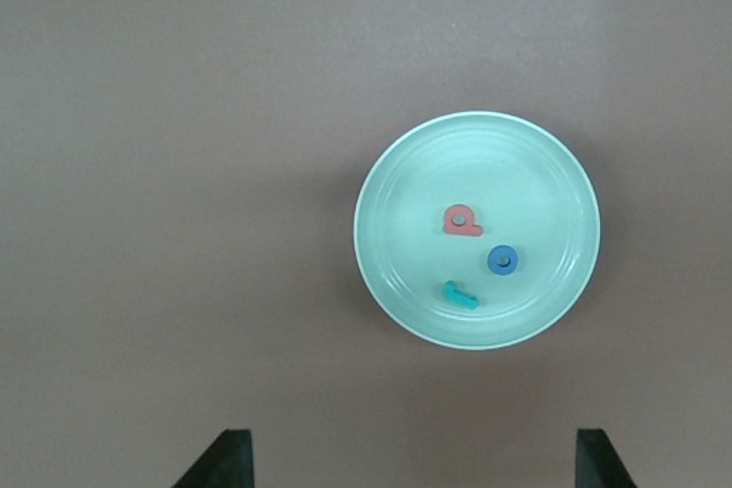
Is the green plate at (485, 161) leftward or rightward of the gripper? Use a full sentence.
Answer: To center on the green plate at (485, 161), the arm must translate right.
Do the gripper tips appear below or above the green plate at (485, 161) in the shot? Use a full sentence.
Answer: In the shot, the gripper tips are below the green plate at (485, 161).
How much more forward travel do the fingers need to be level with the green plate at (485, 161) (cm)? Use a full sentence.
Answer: Looking down the gripper's axis, the fingertips are behind the green plate at (485, 161) by 29.7 centimetres.
